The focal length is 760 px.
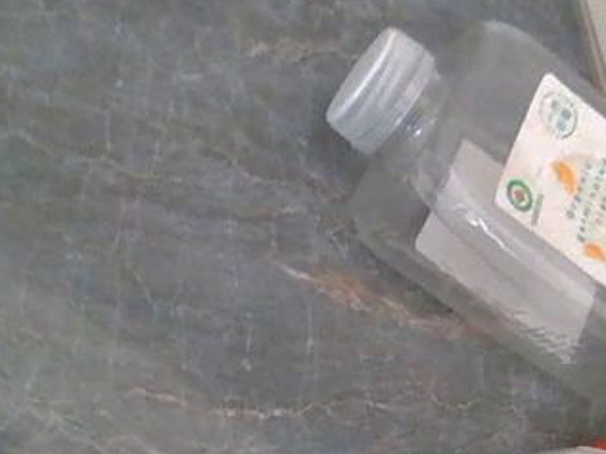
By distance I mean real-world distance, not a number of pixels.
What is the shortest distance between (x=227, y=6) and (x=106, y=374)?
141mm

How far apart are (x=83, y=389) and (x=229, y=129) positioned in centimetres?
10.3

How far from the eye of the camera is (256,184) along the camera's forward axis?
26.8cm

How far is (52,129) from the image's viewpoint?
9.58 inches

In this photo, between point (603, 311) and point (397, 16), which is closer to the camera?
point (603, 311)

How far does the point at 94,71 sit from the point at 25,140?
34mm

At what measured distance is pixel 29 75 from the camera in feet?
0.805

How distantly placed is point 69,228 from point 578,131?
0.175 meters

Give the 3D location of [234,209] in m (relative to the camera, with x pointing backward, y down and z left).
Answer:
(-0.261, -0.006, 0.023)

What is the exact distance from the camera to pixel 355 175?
286 mm

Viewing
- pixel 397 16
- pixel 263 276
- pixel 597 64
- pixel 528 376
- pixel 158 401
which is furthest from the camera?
pixel 597 64

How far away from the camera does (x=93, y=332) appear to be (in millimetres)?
230

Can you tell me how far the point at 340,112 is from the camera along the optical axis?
0.836ft

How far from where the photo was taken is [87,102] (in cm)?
25.1

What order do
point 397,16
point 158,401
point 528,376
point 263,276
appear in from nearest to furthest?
point 158,401
point 263,276
point 528,376
point 397,16

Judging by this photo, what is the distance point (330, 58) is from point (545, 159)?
9.1cm

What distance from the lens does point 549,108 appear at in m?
0.264

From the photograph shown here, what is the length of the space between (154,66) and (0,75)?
50 mm

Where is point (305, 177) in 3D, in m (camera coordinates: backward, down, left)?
(-0.277, -0.018, -0.001)

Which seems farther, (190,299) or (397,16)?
(397,16)

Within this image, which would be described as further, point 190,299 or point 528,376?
point 528,376

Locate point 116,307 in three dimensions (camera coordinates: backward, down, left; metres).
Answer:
(-0.235, 0.025, 0.058)

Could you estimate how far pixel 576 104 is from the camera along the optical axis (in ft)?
0.885
